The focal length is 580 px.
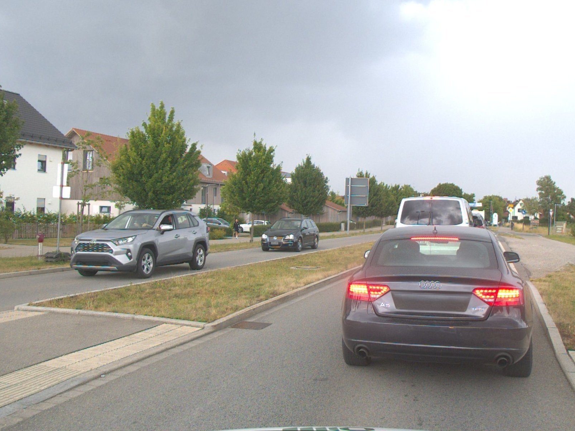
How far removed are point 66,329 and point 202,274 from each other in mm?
6610

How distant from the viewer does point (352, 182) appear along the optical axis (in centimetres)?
6163

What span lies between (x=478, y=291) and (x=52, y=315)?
6438 mm

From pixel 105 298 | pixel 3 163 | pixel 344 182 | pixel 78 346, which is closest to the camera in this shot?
pixel 78 346

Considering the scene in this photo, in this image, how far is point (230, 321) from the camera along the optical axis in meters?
8.31

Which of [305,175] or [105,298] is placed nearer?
[105,298]

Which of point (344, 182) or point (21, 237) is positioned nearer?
point (21, 237)

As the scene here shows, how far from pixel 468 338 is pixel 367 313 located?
0.89 m

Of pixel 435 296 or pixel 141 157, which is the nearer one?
pixel 435 296

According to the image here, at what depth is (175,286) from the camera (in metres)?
11.6

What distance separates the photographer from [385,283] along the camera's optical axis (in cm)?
513

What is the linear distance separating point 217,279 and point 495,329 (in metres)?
8.85

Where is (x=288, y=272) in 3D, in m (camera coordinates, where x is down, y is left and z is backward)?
(1.40, -0.02, -14.93)

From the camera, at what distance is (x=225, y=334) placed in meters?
7.70

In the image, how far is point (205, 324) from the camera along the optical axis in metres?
7.95

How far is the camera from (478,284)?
4861 millimetres

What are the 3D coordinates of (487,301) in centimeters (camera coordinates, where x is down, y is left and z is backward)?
(69, -168, -484)

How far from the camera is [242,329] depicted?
26.6ft

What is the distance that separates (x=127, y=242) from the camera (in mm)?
13742

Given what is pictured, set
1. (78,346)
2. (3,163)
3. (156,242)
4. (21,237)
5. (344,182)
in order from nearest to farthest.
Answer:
(78,346) → (156,242) → (3,163) → (21,237) → (344,182)

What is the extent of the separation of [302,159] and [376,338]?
47.6 metres

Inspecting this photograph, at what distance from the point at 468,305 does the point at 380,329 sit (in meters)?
0.76

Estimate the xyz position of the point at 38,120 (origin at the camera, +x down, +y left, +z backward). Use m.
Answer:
(-6.72, 18.46, -43.34)
